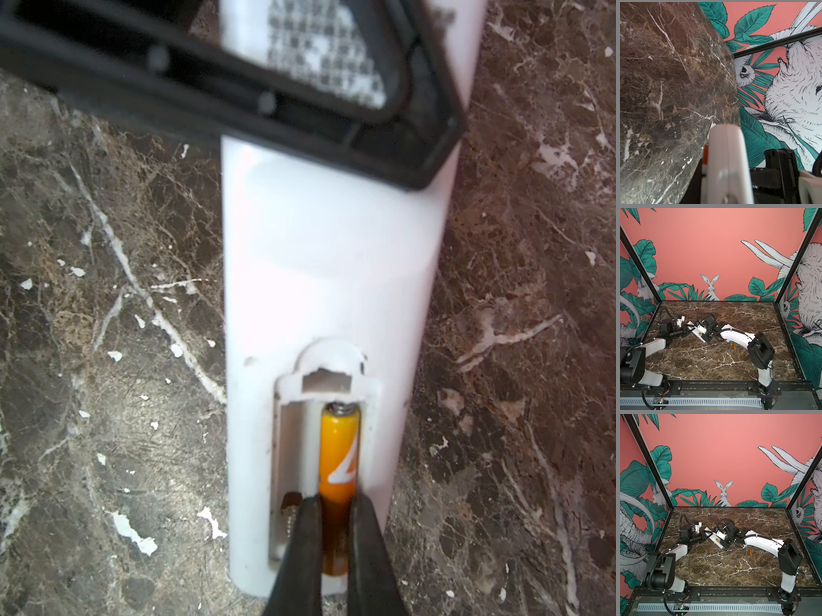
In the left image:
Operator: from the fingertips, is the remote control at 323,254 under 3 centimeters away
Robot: no
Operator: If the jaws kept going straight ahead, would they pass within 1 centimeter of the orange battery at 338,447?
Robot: no
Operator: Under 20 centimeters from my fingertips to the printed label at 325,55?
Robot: yes
